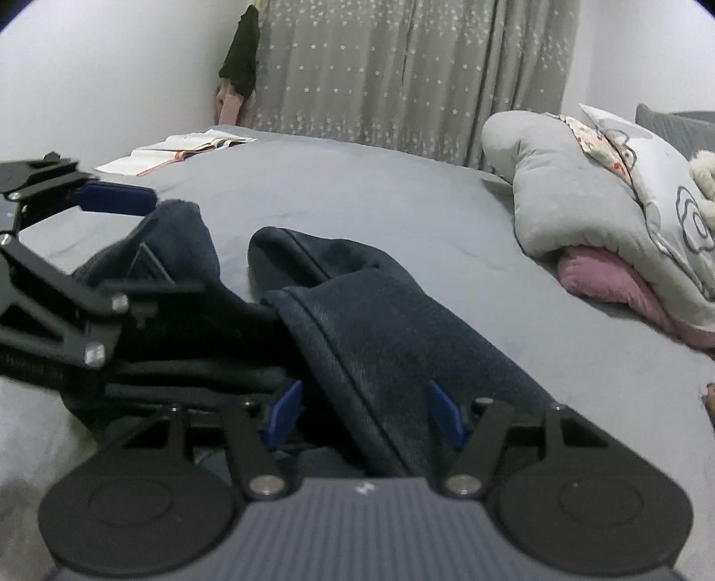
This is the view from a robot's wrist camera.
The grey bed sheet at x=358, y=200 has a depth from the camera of 0.71 meters.
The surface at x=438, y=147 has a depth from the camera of 2.23 meters.
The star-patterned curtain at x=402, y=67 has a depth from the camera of 1.93 meters.
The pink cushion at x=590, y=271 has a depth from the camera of 0.47 meters.
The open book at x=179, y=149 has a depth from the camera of 1.00 meters.
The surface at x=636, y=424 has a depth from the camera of 0.27 meters.
